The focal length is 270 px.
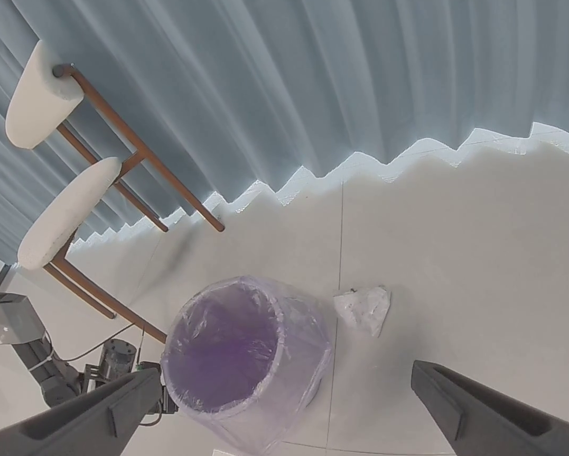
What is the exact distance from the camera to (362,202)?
76.7cm

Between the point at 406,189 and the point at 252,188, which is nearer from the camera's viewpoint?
the point at 406,189

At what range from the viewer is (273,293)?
412mm

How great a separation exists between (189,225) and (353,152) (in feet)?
2.274

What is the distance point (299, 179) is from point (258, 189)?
0.172m

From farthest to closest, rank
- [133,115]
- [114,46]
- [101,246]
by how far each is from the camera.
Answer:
1. [101,246]
2. [133,115]
3. [114,46]

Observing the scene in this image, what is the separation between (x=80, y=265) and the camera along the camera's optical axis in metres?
1.356

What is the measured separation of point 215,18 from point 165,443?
3.516 feet

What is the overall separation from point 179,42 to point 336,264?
678mm

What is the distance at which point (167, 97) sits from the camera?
73.5 cm

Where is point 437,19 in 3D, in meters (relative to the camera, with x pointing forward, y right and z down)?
(0.466, 0.335, -0.464)

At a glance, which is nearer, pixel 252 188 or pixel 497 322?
pixel 497 322

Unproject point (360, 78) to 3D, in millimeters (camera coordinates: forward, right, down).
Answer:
(620, 188, -373)

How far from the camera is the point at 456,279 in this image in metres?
0.512

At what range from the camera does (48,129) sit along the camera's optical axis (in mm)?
659

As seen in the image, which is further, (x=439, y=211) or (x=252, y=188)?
(x=252, y=188)

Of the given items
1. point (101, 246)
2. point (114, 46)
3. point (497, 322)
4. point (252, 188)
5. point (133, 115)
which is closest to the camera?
point (497, 322)

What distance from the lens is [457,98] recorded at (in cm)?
59.2

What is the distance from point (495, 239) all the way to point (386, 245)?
256mm

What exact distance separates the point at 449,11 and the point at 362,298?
2.119 ft

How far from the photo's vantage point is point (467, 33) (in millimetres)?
475

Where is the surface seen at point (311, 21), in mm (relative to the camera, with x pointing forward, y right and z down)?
(590, 67, -518)

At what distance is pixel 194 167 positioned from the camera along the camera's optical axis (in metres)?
1.012
